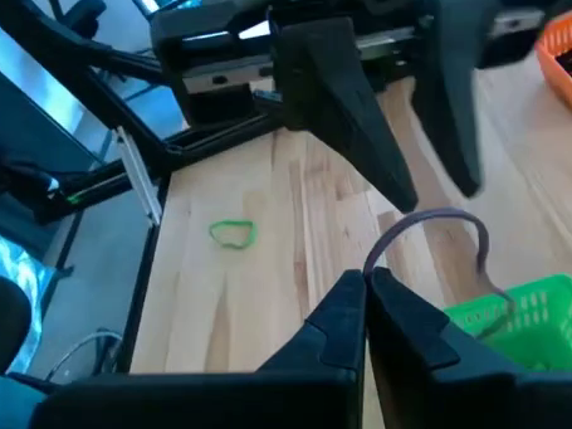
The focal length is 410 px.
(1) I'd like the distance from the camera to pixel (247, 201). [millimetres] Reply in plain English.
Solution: The estimated depth of pixel (247, 201) from the camera is 562 millimeters.
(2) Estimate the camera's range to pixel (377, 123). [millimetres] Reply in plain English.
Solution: Pixel (377, 123) lies at roughly 150 millimeters from the camera.
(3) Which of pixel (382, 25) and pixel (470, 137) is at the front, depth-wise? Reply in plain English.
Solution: Out of pixel (382, 25) and pixel (470, 137), closest to the camera is pixel (470, 137).
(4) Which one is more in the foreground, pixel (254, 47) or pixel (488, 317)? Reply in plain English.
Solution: Measured from the camera, the closer of pixel (254, 47) and pixel (488, 317) is pixel (254, 47).
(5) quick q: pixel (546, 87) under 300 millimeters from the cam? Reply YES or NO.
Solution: NO.
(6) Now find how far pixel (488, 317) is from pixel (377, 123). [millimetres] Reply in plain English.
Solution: The 3D distance between pixel (377, 123) and pixel (488, 317) comes to 218 millimeters.
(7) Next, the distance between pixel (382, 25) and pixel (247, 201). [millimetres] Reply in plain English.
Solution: Pixel (247, 201) lies at a distance from pixel (382, 25) of about 403 millimeters.
